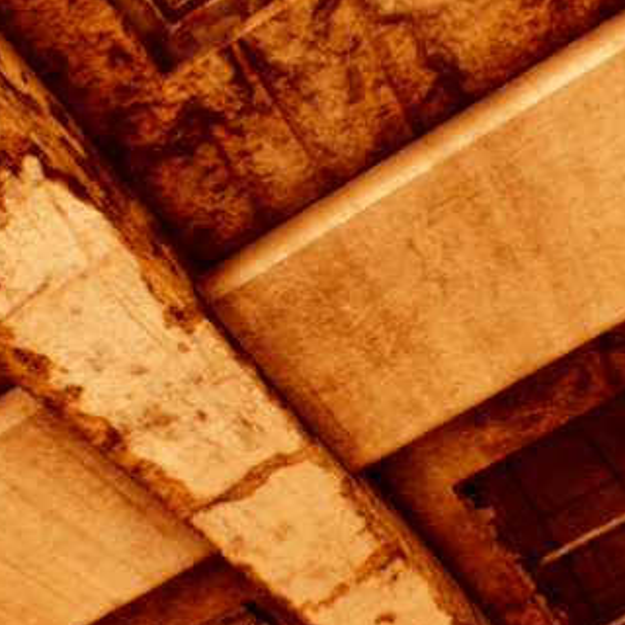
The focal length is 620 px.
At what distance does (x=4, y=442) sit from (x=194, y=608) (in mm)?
957

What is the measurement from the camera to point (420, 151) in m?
1.34

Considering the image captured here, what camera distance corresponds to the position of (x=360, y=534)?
5.65ft

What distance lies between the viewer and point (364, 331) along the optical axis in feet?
4.83

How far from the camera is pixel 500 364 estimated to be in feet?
5.21

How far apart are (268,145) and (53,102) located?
0.42 metres

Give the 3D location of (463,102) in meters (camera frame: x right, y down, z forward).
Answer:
(0.34, -0.46, 1.36)

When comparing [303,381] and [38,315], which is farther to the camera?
[303,381]

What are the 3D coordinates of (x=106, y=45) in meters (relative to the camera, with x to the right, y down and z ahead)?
(-0.38, -0.50, 1.21)

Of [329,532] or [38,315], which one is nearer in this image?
[38,315]

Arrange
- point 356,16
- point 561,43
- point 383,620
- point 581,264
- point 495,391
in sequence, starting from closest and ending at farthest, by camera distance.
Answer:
1. point 356,16
2. point 561,43
3. point 581,264
4. point 495,391
5. point 383,620

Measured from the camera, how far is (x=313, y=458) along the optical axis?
155 centimetres

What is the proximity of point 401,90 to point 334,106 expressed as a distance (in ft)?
0.48

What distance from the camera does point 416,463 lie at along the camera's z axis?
6.24 ft

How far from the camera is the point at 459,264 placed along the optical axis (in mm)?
1421

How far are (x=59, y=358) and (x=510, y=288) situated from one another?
101cm

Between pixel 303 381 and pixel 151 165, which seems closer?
pixel 151 165

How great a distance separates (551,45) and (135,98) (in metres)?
0.88

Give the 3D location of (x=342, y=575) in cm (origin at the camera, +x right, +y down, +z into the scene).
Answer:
(9, 76, 180)

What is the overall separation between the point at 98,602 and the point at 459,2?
1.79 m

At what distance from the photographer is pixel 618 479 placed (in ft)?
12.5

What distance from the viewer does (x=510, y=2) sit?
1275 millimetres

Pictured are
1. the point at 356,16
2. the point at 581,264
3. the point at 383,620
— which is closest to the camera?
the point at 356,16
